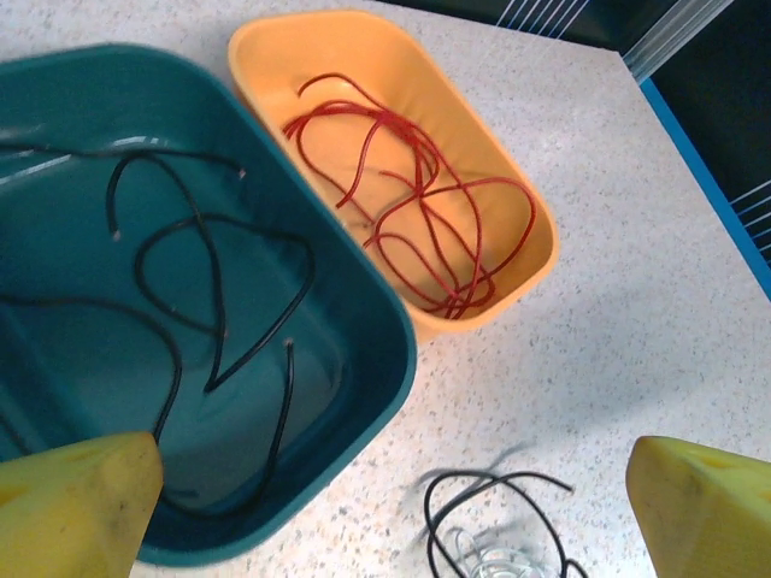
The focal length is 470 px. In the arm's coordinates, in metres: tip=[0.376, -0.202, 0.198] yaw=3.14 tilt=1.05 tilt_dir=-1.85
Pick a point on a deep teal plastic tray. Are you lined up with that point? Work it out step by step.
Deep teal plastic tray: at (84, 373)
Going straight down, the gripper lands at: (251, 509)
Gap right in the image ~ -0.086 m
Gap up in the image ~ 0.060 m
Image right, in the arm's axes = (cos(yaw), sin(yaw)) = (cos(3.14), sin(3.14)) = (-1.000, 0.002)
Image up, in the arm's axes = (-sin(yaw), cos(yaw)) = (-0.002, -1.000)
Move = gap right * image right + gap up * image up = -0.086 * (-1.000, 0.002) + 0.060 * (-0.002, -1.000) = (0.086, -0.060) m
Goal = tip + move = (0.376, -0.202) + (0.086, -0.060) = (0.462, -0.262) m
Length of the move = sqrt(0.086**2 + (-0.060)**2) = 0.105 m
Lined up (within 0.02 m)? 0.105 >= 0.02, so no
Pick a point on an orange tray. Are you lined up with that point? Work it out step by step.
Orange tray: at (277, 53)
Going straight down, the gripper lands at: (251, 509)
Gap right in the image ~ -0.027 m, after correcting for the viewing angle (in raw pixels, the point is right of the landing spot)
Gap up in the image ~ 0.291 m
Image right, in the arm's axes = (cos(yaw), sin(yaw)) = (cos(3.14), sin(3.14)) = (-1.000, 0.002)
Image up, in the arm's axes = (-sin(yaw), cos(yaw)) = (-0.002, -1.000)
Move = gap right * image right + gap up * image up = -0.027 * (-1.000, 0.002) + 0.291 * (-0.002, -1.000) = (0.026, -0.291) m
Goal = tip + move = (0.376, -0.202) + (0.026, -0.291) = (0.402, -0.493) m
Length of the move = sqrt(0.026**2 + (-0.291)**2) = 0.292 m
Lined up (within 0.02 m)? 0.292 >= 0.02, so no
